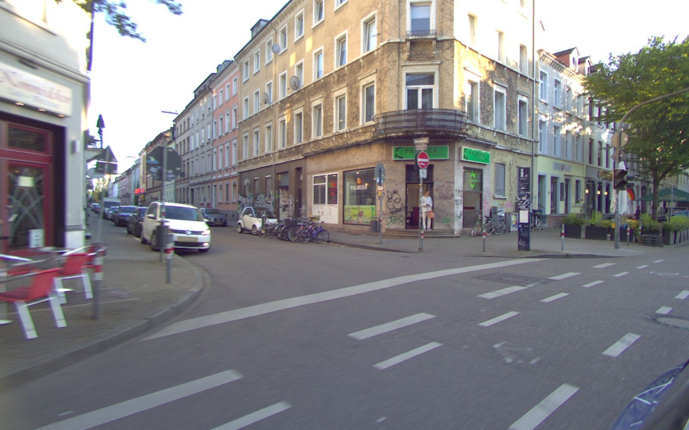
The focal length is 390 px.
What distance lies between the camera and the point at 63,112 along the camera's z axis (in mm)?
9050

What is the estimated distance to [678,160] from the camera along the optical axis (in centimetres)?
2348

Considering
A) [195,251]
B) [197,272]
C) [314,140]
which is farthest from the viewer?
[314,140]

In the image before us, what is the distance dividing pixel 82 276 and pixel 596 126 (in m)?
34.9

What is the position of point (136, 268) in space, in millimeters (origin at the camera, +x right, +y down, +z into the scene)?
(-4831, 1194, 8877)

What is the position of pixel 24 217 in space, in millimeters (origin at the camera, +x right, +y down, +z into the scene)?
(-8927, 76, 10579)

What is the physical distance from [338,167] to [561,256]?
11.9 meters

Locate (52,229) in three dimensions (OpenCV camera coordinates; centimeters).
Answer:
(-723, 34, 938)

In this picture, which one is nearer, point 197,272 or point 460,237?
point 197,272

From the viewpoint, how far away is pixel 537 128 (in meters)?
23.1

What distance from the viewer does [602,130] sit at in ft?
104

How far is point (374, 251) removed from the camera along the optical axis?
13484mm

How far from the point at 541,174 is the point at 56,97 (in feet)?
82.6

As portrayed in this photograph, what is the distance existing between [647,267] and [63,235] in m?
14.5

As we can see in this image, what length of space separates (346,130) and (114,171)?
12.0 m

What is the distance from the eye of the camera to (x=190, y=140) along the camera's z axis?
1998 inches

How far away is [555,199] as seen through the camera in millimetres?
25894

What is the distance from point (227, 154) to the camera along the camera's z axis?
38401mm

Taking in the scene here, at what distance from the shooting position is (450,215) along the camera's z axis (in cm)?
1752

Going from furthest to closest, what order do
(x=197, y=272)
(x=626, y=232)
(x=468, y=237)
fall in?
(x=626, y=232) → (x=468, y=237) → (x=197, y=272)

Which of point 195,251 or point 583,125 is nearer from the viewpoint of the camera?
point 195,251

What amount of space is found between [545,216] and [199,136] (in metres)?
38.8

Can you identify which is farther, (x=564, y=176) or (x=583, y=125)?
(x=583, y=125)
